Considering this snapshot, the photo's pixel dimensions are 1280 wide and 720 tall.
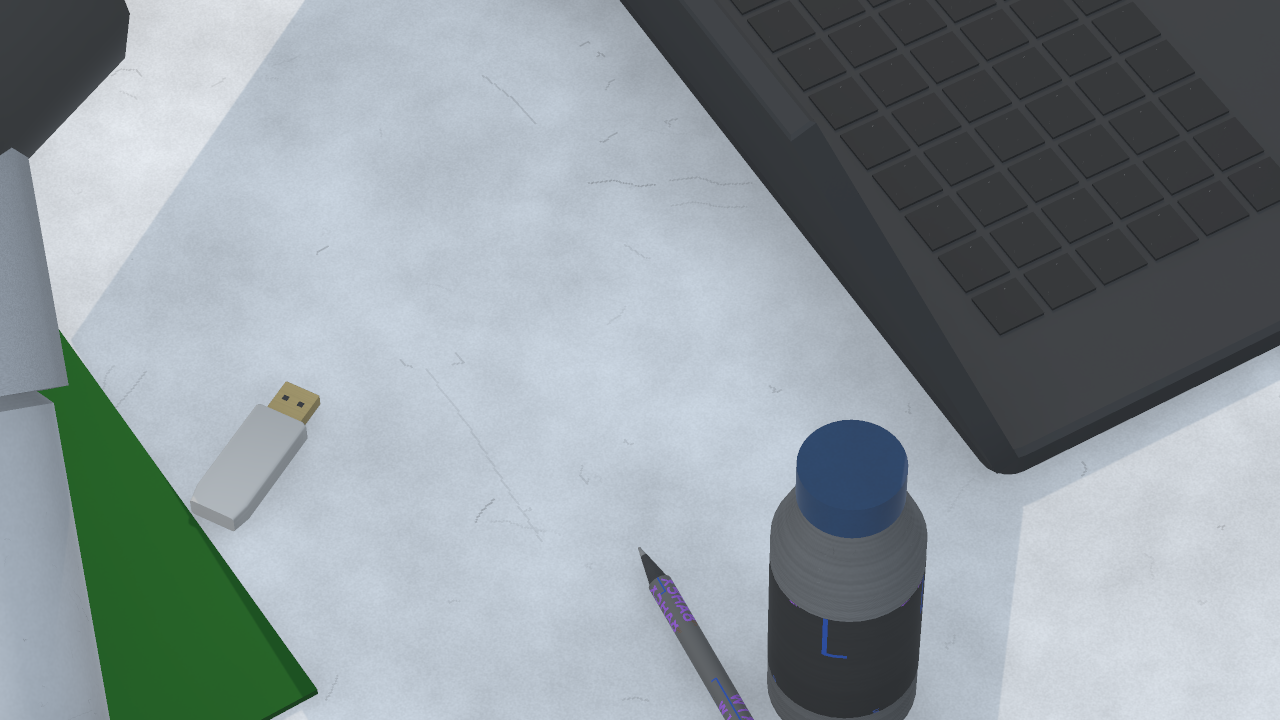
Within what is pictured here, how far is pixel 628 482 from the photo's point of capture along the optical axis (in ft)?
4.07

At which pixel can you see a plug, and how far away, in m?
(255,458), 1.236 m

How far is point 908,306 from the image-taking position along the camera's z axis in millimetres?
1137

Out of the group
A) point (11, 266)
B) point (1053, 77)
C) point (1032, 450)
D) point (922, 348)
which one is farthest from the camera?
point (1053, 77)

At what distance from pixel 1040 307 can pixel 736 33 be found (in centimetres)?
22.6

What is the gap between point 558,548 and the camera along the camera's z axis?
4.018 feet

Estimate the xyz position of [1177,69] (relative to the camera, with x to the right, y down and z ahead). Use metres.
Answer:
(0.171, -0.092, 1.319)

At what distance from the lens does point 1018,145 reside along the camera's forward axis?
1.30 metres

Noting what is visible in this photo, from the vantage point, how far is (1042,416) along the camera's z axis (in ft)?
4.06

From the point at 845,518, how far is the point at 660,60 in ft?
0.92

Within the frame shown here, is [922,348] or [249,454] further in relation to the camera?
[249,454]

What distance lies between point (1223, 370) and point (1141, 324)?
0.03 m

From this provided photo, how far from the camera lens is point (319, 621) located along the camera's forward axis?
3.969ft

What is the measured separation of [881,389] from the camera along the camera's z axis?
1259 millimetres

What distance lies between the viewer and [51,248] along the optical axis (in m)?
1.30

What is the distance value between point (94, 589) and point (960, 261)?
0.28 metres

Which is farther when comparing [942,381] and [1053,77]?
[1053,77]

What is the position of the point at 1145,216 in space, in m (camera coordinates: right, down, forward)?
(0.156, -0.044, 1.282)
